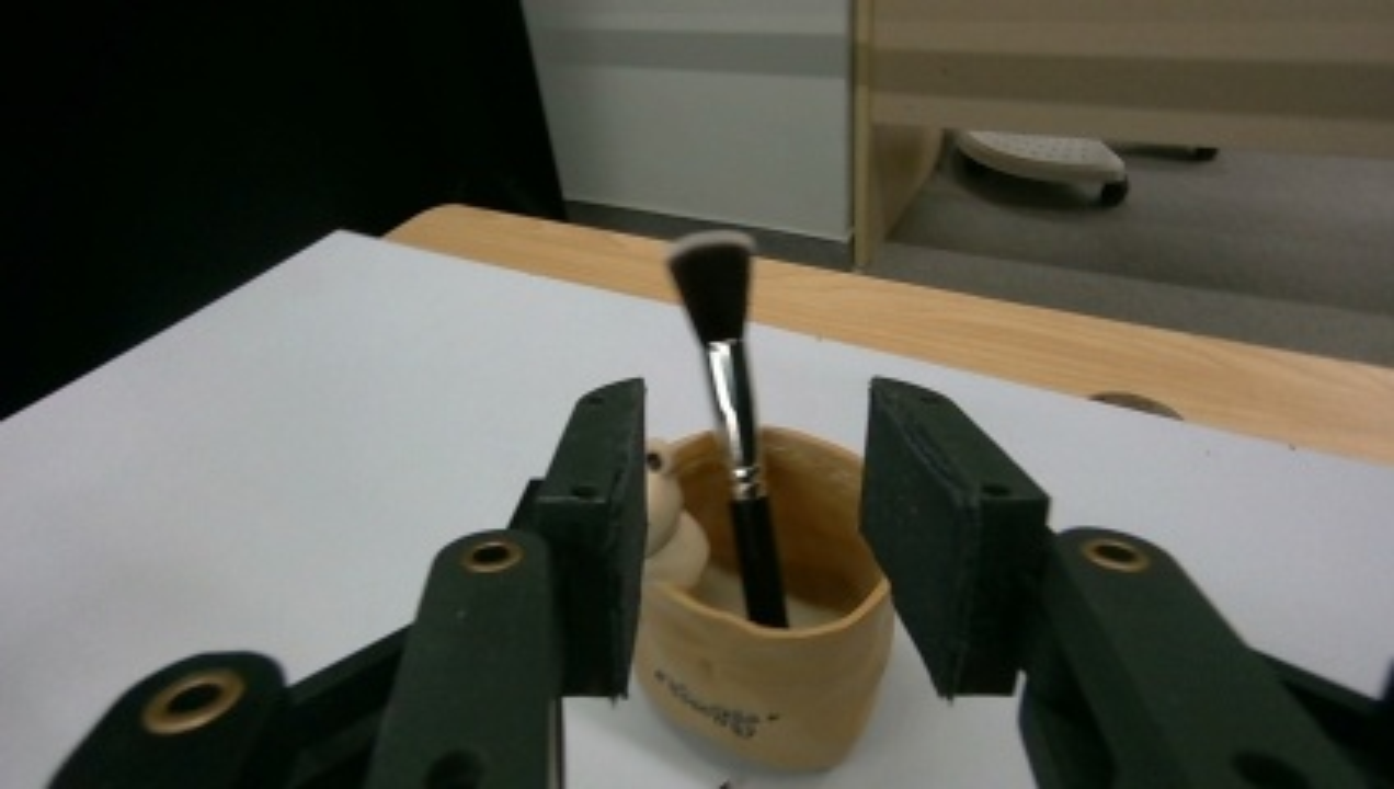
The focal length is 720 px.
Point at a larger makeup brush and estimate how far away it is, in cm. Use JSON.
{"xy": [708, 258], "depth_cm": 20.2}
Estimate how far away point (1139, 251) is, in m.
1.493
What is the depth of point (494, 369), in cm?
38.8
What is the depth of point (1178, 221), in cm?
156.1
